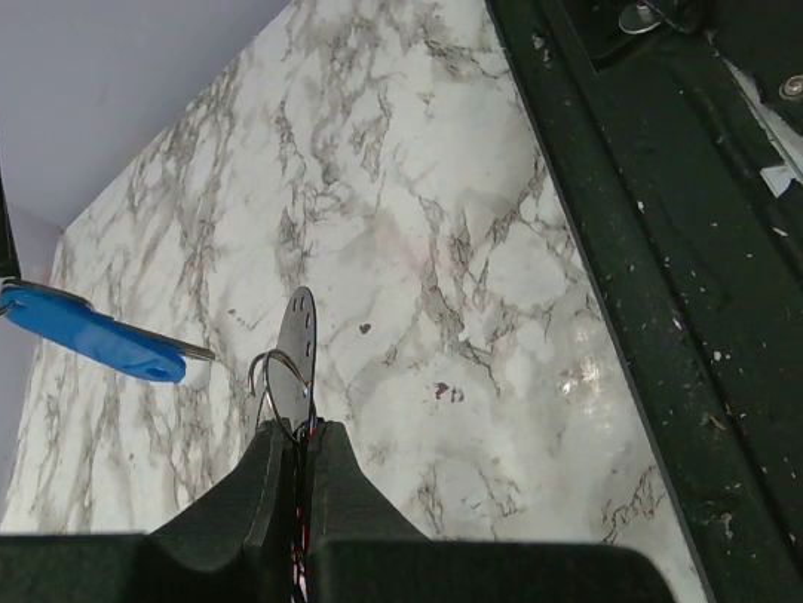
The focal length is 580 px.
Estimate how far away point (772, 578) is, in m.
0.211
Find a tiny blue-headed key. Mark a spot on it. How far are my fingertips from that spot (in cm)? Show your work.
Where the fingertips would meet: at (306, 437), depth ≈ 14.9 cm
Tiny blue-headed key: at (91, 334), depth ≈ 13.1 cm
Forward = object depth - fingertip depth = 13.1 - 14.9 = -1.8 cm
Right of the fingertips ≈ -4.8 cm
Down from the fingertips ≈ -2.5 cm
Straight-line distance = sqrt(forward^2 + right^2 + down^2) = sqrt((-1.8)^2 + (-4.8)^2 + (-2.5)^2) = 5.7 cm
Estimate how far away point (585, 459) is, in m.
0.264
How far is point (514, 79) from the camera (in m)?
0.371
